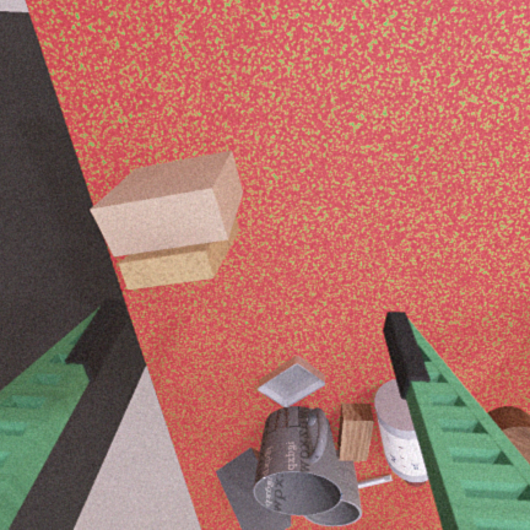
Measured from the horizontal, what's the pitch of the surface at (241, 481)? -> Around 44 degrees
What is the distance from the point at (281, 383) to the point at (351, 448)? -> Around 0.12 metres
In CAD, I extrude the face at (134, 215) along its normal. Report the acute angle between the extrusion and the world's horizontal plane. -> Around 90 degrees
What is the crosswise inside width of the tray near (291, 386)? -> Around 0.04 metres
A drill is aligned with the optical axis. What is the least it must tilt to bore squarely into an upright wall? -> Around 55 degrees
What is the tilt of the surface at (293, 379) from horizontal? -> Around 0 degrees
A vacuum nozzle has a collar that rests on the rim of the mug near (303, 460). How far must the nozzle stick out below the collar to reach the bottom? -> Around 0.07 metres
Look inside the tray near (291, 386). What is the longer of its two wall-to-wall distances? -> Around 0.06 metres
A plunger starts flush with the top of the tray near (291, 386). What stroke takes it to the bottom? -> Around 0.01 metres
